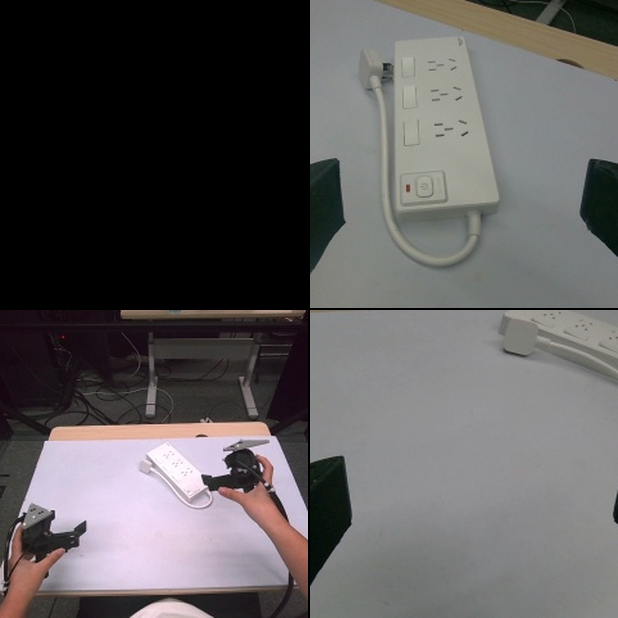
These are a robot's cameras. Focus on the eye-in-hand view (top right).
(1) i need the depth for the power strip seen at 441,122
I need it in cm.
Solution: Around 26.7 centimeters.
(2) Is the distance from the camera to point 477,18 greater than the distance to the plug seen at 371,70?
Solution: Yes.
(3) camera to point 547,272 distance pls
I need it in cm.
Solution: Around 22.7 centimeters.
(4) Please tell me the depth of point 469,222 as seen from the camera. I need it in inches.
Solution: Around 9.1 inches.
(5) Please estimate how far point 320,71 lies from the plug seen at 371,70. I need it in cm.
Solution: Around 8.5 centimeters.
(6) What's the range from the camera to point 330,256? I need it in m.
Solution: Around 0.219 meters.
